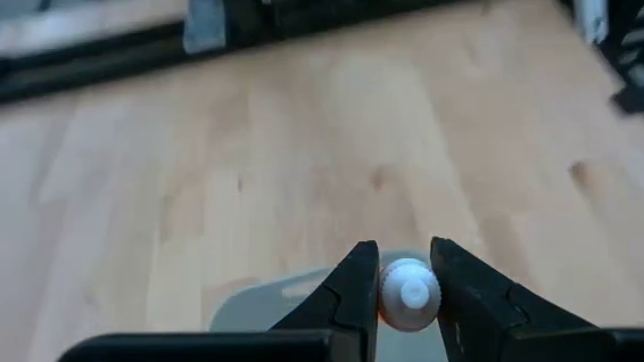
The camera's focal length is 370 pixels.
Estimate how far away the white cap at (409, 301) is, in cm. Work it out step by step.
Physical span: about 1.7 cm
Edge pixels: (409, 258), (409, 330)
Span in the image = 330 - 258 = 72 px
Distance = focal length * physical span / span in the image = 370 * 1.7 / 72 = 8.7 cm
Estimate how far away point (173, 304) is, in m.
0.310
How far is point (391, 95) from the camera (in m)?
0.407
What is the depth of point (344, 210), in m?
0.337
